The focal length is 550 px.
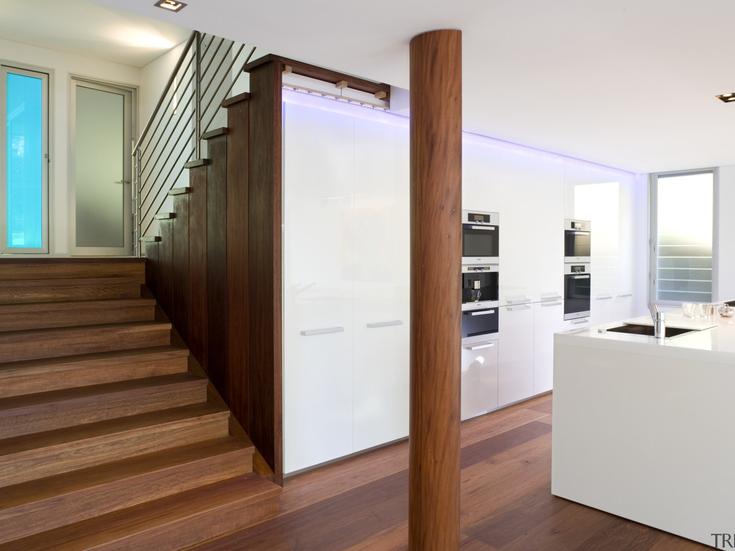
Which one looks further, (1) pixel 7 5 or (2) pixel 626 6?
(1) pixel 7 5

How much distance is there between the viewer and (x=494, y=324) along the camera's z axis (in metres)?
4.48

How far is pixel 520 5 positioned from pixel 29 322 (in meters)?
3.33

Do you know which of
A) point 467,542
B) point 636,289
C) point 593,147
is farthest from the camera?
point 636,289

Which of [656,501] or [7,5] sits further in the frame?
[7,5]

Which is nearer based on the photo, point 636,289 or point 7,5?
point 7,5

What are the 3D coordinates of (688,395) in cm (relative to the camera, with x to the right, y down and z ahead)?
(152, 57, 261)

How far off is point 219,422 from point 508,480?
67.8 inches

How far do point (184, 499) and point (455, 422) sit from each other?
140 centimetres

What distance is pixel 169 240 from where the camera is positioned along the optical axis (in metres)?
3.99

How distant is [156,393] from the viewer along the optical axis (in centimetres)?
316

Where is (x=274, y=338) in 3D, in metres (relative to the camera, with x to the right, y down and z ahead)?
(-0.50, 0.33, 2.92)

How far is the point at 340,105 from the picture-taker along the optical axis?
129 inches

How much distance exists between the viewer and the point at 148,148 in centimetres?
598

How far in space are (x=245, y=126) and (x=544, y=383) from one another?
140 inches

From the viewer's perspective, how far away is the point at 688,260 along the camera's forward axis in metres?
6.04

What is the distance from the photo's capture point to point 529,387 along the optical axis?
4900 mm

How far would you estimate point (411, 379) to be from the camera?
2323 mm

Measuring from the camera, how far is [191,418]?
9.99ft

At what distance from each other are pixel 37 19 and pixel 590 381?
18.5ft

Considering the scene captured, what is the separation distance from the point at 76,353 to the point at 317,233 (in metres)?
1.66

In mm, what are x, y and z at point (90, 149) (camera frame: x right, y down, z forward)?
(-3121, -1414, 6149)

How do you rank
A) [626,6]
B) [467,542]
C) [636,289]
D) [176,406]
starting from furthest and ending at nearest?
[636,289] → [176,406] → [467,542] → [626,6]
